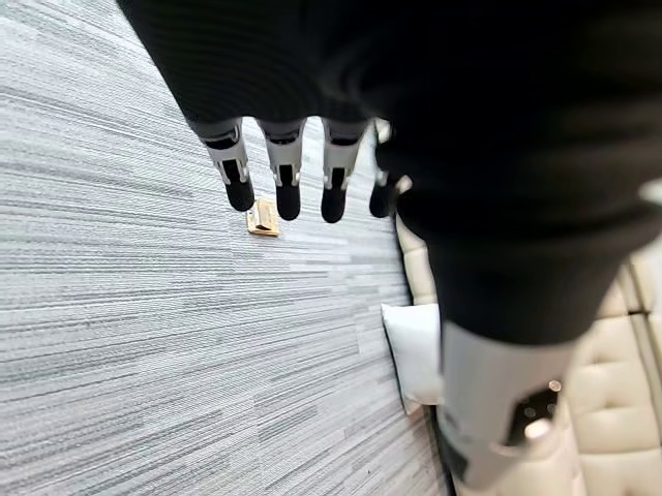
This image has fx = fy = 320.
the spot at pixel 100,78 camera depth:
0.659 m
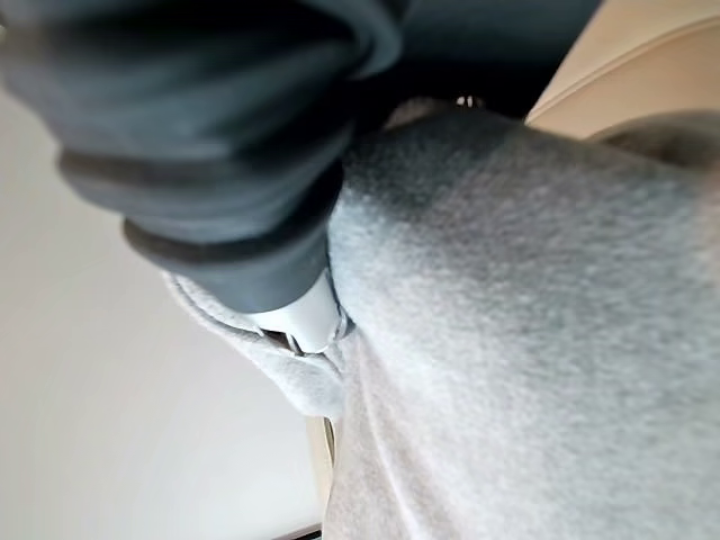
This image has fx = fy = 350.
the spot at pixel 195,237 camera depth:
0.067 m
